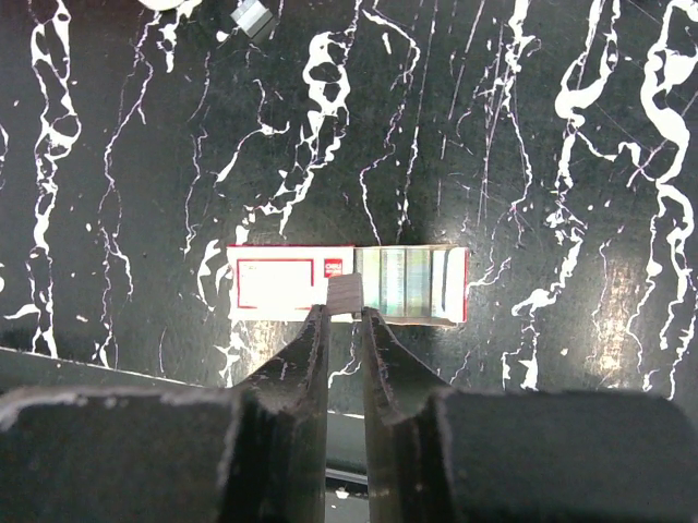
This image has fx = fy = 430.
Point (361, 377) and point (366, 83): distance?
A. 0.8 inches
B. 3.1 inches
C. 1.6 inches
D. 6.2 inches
D
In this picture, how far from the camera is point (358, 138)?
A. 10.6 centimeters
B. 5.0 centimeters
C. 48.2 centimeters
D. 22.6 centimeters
D
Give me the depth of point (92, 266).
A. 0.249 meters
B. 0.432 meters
A
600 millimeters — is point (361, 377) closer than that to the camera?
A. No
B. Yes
B
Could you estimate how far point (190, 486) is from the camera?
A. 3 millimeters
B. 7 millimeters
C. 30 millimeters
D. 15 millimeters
C
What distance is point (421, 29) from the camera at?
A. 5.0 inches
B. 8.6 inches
B
